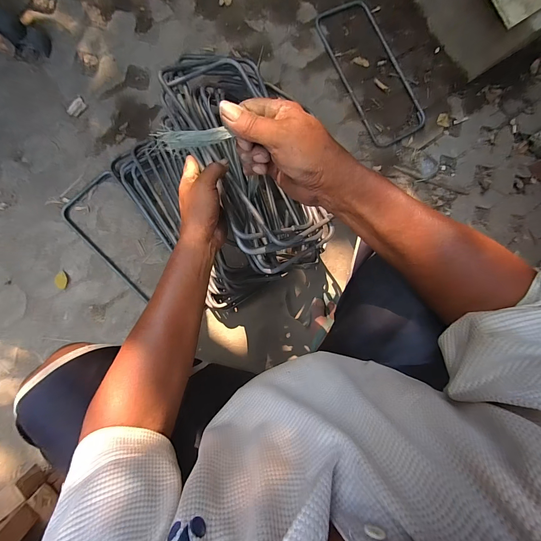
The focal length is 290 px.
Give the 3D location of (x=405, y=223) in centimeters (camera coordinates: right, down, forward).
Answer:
(12.8, -4.4, 27.7)

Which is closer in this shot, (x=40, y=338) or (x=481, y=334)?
(x=481, y=334)

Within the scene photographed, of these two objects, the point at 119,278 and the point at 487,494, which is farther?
the point at 119,278

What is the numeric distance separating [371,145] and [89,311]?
752 millimetres

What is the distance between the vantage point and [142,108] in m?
0.64

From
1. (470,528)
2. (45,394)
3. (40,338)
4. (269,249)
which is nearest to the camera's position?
(470,528)

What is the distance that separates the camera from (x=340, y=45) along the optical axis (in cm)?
70.1

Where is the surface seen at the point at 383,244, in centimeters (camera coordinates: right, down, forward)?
(11.5, -2.7, 29.9)

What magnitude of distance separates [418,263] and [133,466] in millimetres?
318

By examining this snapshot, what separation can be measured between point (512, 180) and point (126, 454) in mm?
987

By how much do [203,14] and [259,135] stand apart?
610 mm

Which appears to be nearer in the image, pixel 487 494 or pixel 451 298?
pixel 487 494

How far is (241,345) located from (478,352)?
50.8cm

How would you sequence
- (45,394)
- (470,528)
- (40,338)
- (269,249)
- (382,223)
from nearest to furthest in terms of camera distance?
1. (470,528)
2. (382,223)
3. (45,394)
4. (269,249)
5. (40,338)

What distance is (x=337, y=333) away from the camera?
1.452 ft

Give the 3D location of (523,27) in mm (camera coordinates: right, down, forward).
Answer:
(493, -473, 573)

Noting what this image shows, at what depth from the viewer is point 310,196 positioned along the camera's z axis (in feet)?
0.97

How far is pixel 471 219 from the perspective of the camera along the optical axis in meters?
0.74

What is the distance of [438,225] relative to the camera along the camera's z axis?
0.896 ft

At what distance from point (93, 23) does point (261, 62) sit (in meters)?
0.36

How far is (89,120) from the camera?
0.63 meters

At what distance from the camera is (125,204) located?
2.110ft

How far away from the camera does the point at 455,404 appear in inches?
10.29
